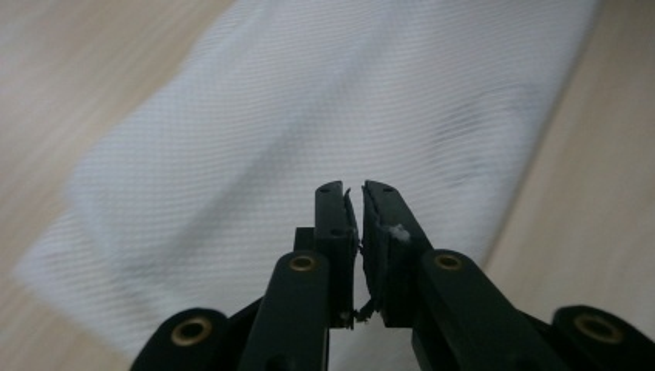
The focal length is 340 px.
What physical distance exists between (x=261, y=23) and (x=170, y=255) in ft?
0.52

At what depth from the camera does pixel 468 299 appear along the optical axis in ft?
0.20

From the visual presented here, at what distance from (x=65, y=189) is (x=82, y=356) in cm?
9.3

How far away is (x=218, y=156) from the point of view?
187mm

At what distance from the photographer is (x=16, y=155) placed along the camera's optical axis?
0.664 ft

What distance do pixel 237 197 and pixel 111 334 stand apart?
0.274ft

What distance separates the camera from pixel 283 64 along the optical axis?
212 millimetres

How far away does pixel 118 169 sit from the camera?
19.0 centimetres

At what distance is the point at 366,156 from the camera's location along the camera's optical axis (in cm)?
17.7

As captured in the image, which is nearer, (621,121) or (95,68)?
(621,121)

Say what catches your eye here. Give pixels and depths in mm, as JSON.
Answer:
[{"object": "cloth", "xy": [325, 108], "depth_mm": 194}]

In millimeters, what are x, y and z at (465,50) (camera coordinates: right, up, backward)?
(84, 81, -199)

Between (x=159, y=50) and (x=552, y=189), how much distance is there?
247 mm

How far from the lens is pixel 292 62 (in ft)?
0.69

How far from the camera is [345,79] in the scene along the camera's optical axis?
201mm

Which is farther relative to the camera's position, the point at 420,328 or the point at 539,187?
the point at 539,187

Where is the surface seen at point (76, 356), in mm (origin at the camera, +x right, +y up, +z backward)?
(-112, -77, -149)

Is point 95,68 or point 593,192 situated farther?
point 95,68
